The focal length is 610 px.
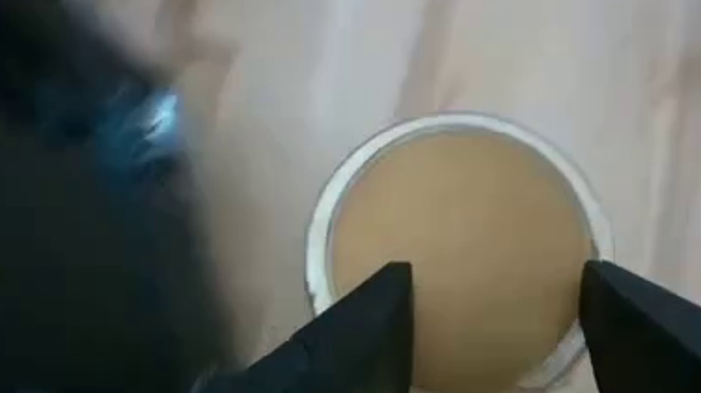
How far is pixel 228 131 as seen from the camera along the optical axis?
244 mm

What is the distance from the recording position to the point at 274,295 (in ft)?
0.740

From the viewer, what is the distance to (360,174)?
4.58 inches

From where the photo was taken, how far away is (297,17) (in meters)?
0.250

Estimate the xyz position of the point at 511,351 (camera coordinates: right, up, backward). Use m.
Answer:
(0.027, -0.026, -0.100)

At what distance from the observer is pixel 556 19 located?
227 mm

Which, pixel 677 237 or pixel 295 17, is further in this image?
pixel 295 17

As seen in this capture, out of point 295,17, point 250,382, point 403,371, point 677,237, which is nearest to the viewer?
point 250,382

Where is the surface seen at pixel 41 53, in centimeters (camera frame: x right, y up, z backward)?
(-8.5, 4.0, -18.0)

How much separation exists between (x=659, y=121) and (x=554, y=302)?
14.2cm

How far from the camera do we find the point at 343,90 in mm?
238

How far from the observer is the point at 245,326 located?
0.739 ft

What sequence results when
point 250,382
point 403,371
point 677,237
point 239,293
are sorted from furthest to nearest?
point 239,293, point 677,237, point 403,371, point 250,382

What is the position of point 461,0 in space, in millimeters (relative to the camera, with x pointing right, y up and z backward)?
(45, 78, -236)

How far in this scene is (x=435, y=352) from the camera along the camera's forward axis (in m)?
0.102

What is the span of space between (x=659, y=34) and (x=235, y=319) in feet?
0.628

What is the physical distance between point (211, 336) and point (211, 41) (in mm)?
119

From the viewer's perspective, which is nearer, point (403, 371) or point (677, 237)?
point (403, 371)

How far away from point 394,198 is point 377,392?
0.044 metres

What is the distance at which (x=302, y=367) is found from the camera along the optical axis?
0.223 feet

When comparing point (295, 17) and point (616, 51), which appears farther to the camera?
point (295, 17)

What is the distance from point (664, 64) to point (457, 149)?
0.481ft

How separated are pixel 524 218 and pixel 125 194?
0.130 m
